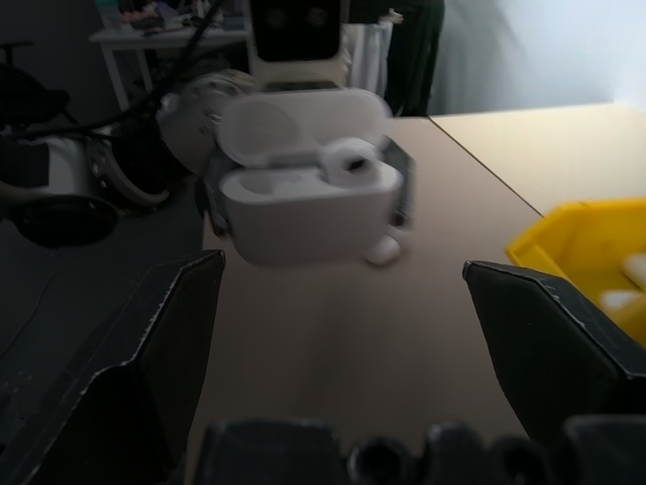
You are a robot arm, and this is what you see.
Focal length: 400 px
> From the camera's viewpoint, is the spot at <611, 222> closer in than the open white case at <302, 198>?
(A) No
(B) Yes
(A) No
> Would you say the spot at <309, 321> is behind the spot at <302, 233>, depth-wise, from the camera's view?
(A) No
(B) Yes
(B) Yes
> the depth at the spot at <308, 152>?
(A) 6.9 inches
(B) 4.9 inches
(B) 4.9 inches
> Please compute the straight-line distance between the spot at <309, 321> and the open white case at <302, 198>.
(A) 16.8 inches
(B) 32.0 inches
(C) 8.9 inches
(C) 8.9 inches
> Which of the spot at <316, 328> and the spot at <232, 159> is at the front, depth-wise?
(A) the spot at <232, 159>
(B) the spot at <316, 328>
(A) the spot at <232, 159>
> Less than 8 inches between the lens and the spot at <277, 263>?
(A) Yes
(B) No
(A) Yes
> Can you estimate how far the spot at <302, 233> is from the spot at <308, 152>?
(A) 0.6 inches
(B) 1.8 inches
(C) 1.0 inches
(C) 1.0 inches
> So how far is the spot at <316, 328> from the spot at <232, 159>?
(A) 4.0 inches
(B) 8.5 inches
(B) 8.5 inches
